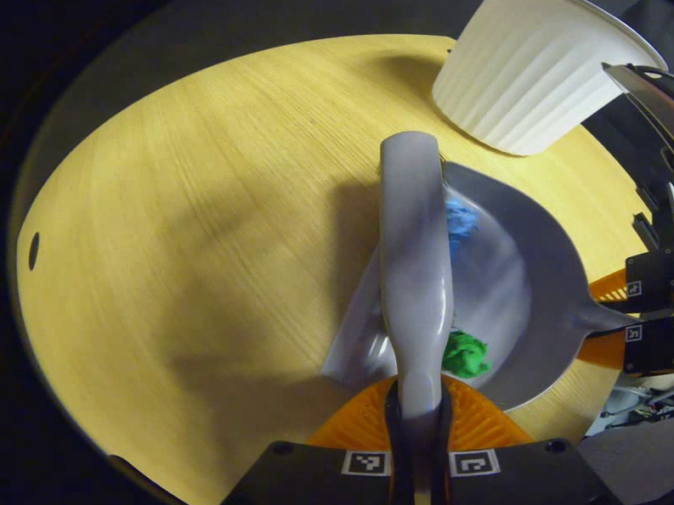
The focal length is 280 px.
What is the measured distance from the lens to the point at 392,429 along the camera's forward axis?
86mm

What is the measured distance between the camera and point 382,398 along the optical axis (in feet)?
0.356

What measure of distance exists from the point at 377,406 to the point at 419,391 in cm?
2.2

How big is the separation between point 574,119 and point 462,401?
300mm

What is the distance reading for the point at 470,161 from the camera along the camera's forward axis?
234 mm

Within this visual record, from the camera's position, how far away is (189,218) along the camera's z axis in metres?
0.198

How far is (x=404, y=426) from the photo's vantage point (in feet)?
0.296

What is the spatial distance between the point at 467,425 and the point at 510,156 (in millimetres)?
305

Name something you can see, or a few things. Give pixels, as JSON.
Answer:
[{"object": "small grey plastic broom", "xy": [413, 263]}, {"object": "grey plastic dustpan", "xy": [535, 288]}, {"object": "green ball", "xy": [466, 356]}, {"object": "blue ball", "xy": [459, 219]}]

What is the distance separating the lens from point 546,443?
0.046 m

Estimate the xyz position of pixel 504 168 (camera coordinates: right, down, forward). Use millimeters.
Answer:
(173, -107, 235)

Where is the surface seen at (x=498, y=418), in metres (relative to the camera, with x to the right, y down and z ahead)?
(0.060, 0.080, 0.076)

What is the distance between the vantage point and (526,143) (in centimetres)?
21.6

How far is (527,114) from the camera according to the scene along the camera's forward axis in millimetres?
178
